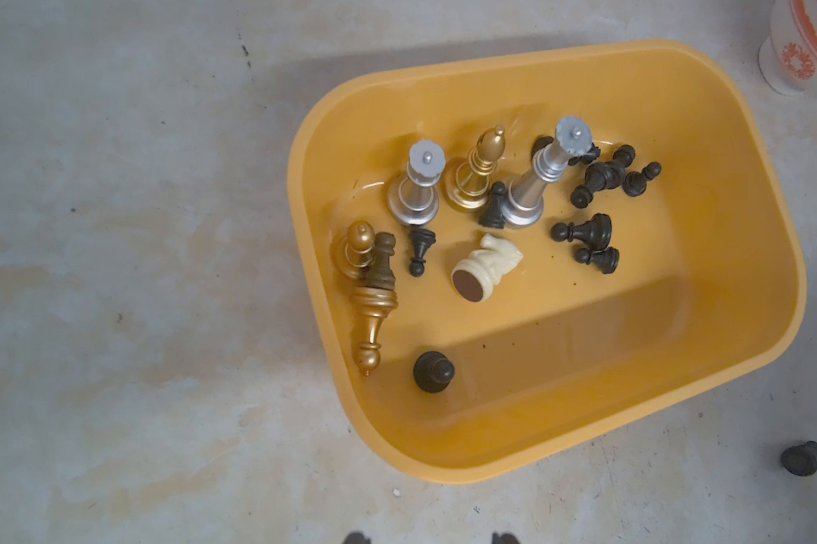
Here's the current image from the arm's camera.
1. Hey, how wide's the yellow box (mm)? Digits only.
164
2. If I drew a straight line from the cream knight at (487, 266) to the yellow box at (730, 376), how long would it be (mm)? Digits only.
123
3. how far away is the yellow box from the camera in this shot
(in mm) Digits only.
185
